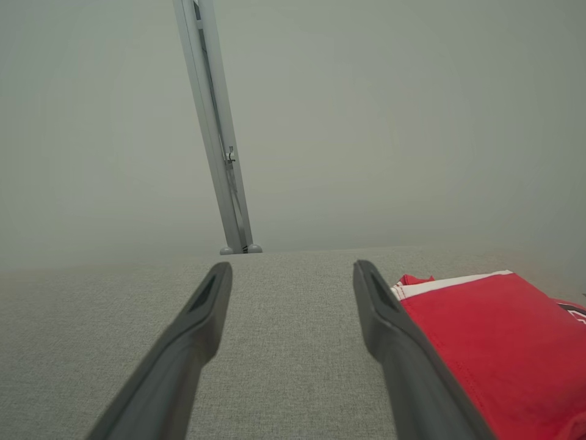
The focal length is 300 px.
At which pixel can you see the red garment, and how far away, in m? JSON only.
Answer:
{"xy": [515, 348], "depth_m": 0.208}

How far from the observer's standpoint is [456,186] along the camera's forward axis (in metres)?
0.709

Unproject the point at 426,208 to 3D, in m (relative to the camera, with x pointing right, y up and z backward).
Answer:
(0.322, 0.028, -0.739)

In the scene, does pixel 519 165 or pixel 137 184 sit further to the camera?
pixel 137 184

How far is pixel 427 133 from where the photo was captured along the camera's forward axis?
2.207 feet

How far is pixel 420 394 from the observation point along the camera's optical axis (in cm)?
5.9

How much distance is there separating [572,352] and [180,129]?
0.756 metres

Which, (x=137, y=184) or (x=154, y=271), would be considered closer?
(x=154, y=271)

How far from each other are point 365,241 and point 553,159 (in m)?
0.441

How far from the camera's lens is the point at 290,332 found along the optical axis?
0.315 metres

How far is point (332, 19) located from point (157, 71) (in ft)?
1.254

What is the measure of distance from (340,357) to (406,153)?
54.1cm

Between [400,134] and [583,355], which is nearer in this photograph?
[583,355]

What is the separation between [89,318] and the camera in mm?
368

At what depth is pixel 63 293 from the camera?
0.438 metres

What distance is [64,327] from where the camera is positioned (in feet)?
1.159

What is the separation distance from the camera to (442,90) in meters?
0.638

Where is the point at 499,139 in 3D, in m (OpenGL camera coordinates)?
(0.441, 0.173, -0.660)
